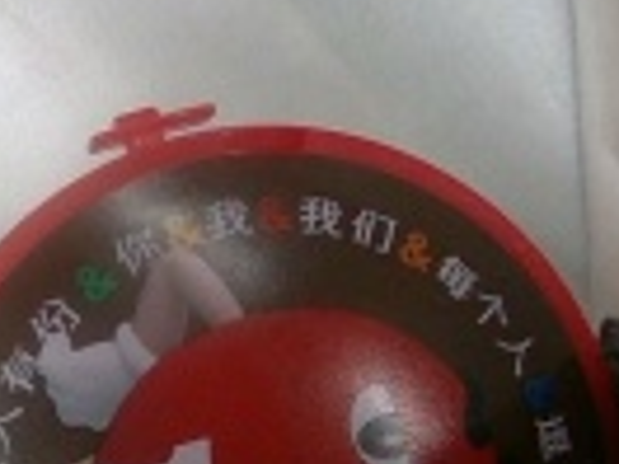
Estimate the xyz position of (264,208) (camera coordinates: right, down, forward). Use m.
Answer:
(-0.004, -0.002, 0.085)

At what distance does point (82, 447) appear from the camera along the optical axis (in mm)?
81

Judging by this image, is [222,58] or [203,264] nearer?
[203,264]

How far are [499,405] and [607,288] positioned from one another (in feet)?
0.297

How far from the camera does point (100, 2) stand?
15.9cm

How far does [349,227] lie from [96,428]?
27 mm

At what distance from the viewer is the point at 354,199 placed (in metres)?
0.087

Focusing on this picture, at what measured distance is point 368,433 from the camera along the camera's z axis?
8.7cm

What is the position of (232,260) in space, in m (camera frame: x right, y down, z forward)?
(-0.007, 0.002, 0.084)

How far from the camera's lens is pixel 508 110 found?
0.177 meters

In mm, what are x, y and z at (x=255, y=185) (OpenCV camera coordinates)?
(-5, -4, 85)

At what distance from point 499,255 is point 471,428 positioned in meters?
0.015

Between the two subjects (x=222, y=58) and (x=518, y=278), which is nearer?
(x=518, y=278)

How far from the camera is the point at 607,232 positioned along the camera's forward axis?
0.578 ft

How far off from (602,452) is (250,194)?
0.039 meters

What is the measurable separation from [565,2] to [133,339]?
12.0 centimetres

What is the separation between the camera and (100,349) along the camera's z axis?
81 mm

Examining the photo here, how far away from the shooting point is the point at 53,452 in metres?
0.080

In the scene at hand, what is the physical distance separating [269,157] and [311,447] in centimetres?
2.4

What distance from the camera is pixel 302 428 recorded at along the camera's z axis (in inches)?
3.35
